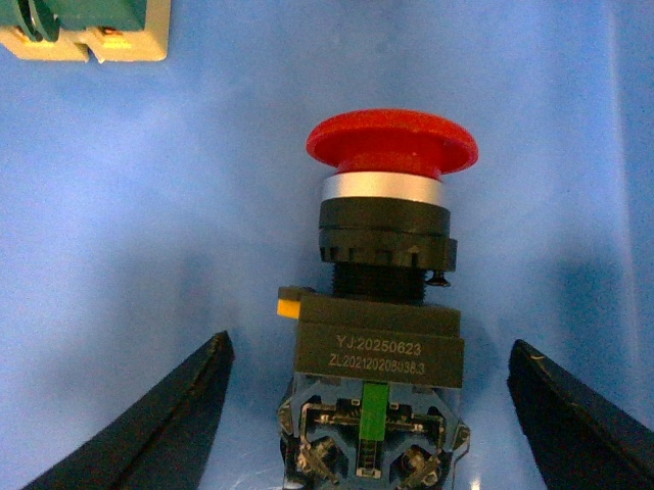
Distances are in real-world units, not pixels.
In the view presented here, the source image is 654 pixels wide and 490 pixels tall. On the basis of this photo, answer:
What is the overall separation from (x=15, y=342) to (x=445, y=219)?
115 mm

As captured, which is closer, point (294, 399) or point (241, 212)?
point (294, 399)

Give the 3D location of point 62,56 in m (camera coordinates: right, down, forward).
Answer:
(-0.075, -0.055, 0.115)

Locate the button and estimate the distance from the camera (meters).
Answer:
[383, 306], 0.078 meters

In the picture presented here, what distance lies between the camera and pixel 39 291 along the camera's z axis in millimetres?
110

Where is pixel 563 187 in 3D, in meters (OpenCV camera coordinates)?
(0.066, -0.018, 0.113)

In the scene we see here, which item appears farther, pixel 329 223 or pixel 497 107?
pixel 497 107

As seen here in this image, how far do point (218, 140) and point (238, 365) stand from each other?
0.063 metres

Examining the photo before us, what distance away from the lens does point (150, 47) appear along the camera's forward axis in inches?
4.40

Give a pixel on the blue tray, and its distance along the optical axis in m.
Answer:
[153,204], 0.113 m

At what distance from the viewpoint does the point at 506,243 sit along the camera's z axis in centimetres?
11.1

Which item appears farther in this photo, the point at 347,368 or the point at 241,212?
the point at 241,212

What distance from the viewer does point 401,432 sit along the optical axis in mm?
79

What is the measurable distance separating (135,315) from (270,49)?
85 mm

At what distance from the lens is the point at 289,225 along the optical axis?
4.41 inches

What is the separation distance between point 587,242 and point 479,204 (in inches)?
1.22

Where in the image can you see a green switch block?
[87, 21]

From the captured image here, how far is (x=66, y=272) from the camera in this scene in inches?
4.36

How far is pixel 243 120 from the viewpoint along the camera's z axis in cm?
11.6

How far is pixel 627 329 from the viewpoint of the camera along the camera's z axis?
0.353ft
